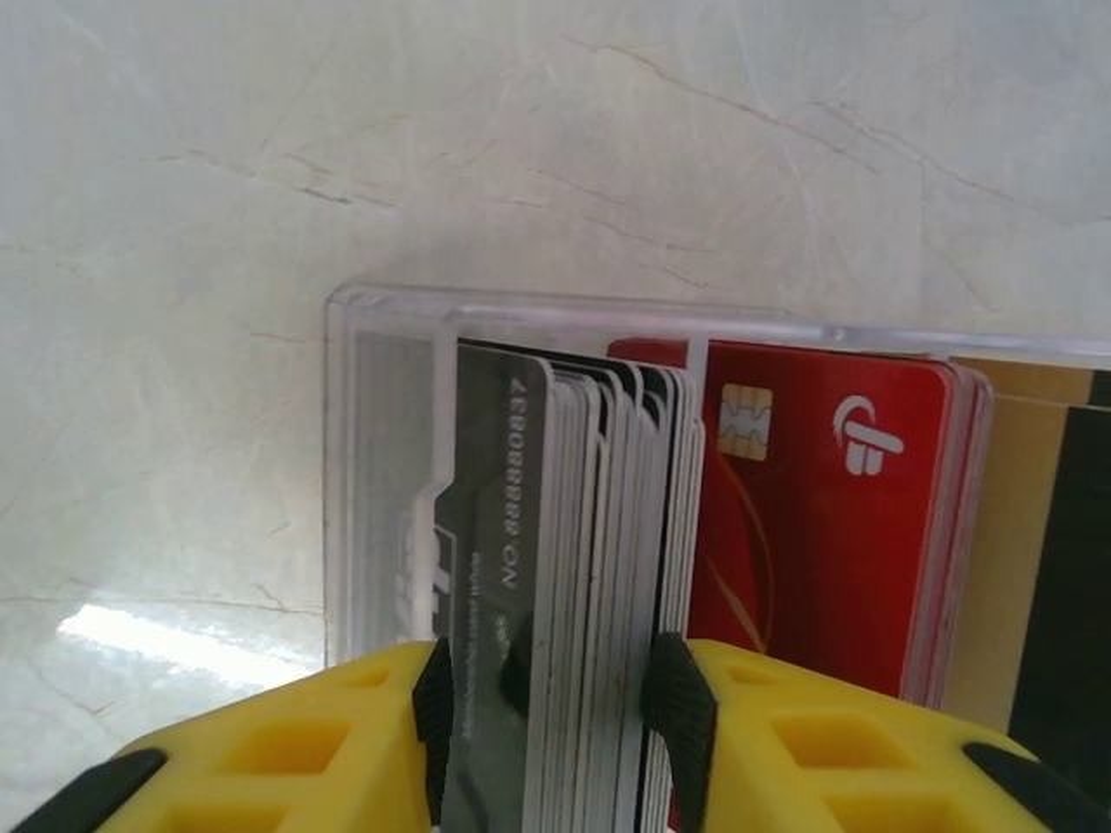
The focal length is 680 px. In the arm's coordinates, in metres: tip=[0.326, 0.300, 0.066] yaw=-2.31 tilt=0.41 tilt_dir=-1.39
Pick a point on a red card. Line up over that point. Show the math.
Red card: pixel (834, 523)
Going straight down, the gripper lands at: (558, 676)
Gap right in the image: about 0.038 m
Gap up in the image: about 0.019 m
Image right, in the arm's axes = (cos(yaw), sin(yaw)) = (cos(-2.31), sin(-2.31)) = (-0.674, -0.739)
Image up, in the arm's axes = (-sin(yaw), cos(yaw)) = (0.739, -0.674)
Move = gap right * image right + gap up * image up = 0.038 * (-0.674, -0.739) + 0.019 * (0.739, -0.674) = (-0.012, -0.041) m
Goal = tip + move = (0.326, 0.300) + (-0.012, -0.041) = (0.314, 0.259) m
Length of the move = sqrt((-0.012)^2 + (-0.041)^2) = 0.043 m
Lined up before the move (within 0.02 m)? 0.043 >= 0.02, so no
